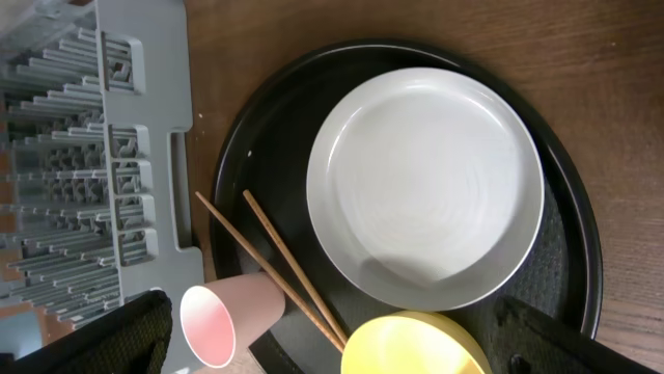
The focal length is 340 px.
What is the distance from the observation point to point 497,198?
0.795ft

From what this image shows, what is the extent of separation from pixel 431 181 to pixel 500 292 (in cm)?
9.7

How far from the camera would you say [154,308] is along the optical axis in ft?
0.283

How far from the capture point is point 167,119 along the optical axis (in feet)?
1.324

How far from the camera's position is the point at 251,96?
0.347 metres

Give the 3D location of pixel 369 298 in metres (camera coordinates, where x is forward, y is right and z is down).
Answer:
(0.309, 0.037, 0.103)

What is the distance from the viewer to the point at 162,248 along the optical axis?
1.312ft

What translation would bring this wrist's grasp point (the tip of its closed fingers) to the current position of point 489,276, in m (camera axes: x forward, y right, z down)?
(0.144, 0.114, 0.030)

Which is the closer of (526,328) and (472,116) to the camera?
(526,328)

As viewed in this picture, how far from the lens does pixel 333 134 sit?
29.6cm

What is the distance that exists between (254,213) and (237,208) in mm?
29

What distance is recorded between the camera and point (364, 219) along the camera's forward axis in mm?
303

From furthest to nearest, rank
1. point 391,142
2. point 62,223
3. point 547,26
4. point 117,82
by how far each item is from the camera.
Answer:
point 62,223 → point 117,82 → point 391,142 → point 547,26

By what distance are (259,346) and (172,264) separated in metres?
0.145

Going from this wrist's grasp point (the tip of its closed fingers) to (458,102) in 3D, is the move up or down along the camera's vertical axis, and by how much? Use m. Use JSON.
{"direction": "up", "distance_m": 0.096}

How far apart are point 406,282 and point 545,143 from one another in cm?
14.9

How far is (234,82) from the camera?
38.7cm

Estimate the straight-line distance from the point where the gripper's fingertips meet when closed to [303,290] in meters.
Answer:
0.266

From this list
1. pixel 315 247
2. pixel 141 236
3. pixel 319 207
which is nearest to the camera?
pixel 319 207

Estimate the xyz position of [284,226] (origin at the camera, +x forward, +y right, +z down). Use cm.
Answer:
(35.8, -4.7, 4.3)

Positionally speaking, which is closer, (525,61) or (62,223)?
(525,61)

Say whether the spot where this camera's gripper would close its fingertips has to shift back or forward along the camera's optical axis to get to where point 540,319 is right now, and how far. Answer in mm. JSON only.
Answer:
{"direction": "back", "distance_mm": 20}

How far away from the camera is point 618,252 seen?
21.3 cm

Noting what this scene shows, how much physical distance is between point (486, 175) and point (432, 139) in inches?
1.89

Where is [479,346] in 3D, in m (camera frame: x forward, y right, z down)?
(0.255, 0.115, 0.122)

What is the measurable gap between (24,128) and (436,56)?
78.6 cm

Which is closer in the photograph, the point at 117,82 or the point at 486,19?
the point at 486,19
